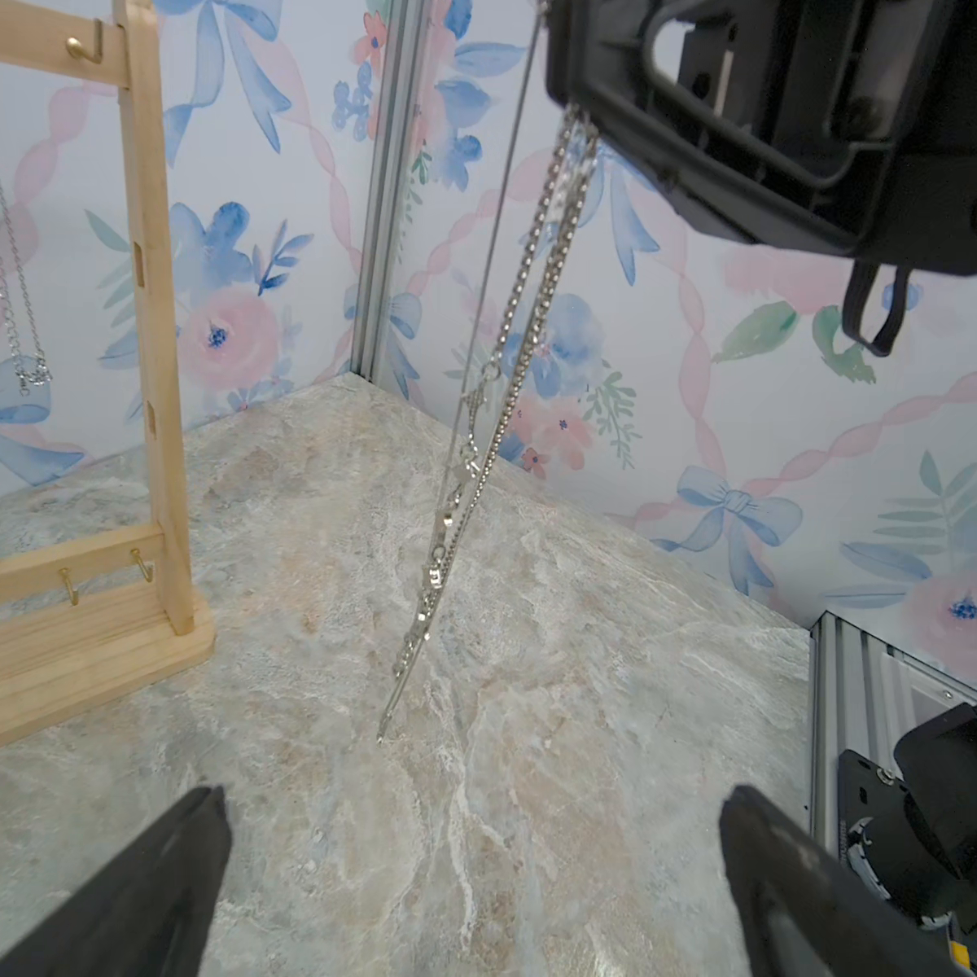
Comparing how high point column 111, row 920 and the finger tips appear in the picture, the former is lower.
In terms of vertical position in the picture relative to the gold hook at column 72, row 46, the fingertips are further down.
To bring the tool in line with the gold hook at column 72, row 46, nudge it left.
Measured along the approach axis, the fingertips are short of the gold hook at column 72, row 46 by 22.3 centimeters.
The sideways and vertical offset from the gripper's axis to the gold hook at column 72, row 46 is 17.0 centimeters left and 14.3 centimeters up.
